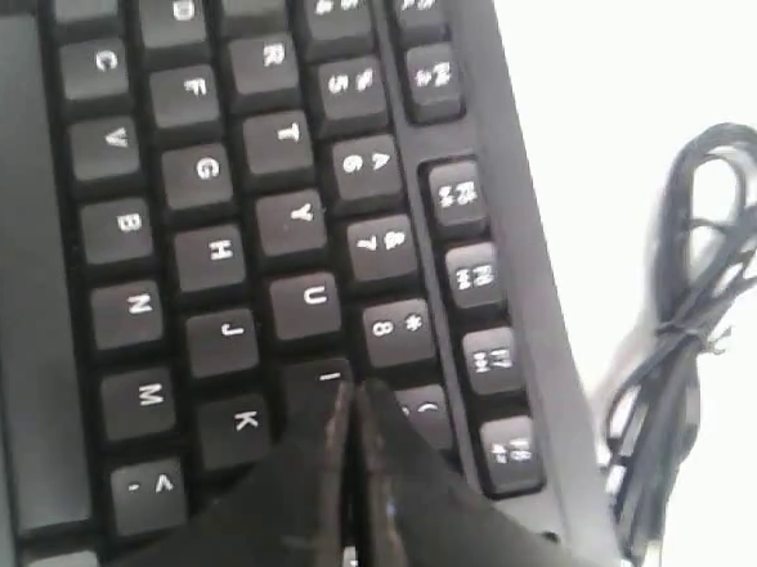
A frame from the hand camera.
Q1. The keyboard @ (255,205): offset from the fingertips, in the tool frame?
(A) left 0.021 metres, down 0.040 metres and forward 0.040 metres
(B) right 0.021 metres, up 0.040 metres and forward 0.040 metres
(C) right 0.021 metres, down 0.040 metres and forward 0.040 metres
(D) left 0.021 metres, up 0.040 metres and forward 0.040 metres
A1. (D)

